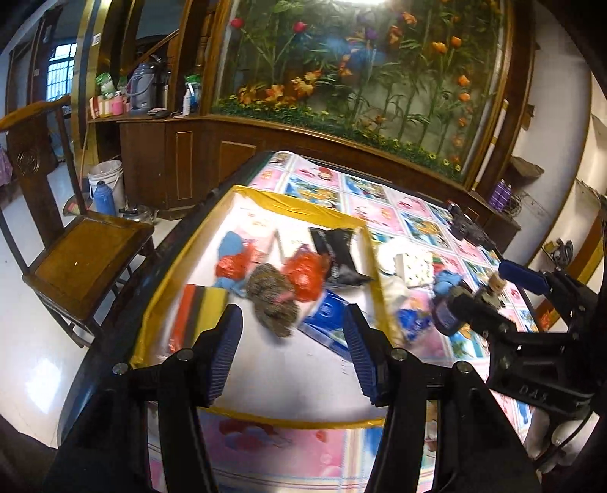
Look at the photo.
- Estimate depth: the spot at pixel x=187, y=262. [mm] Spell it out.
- two hundred forty-five millimetres
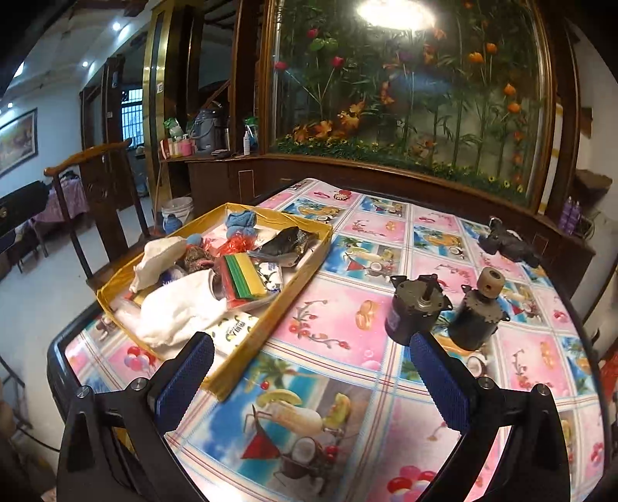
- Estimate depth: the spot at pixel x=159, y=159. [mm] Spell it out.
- one thousand five hundred fifty-four millimetres
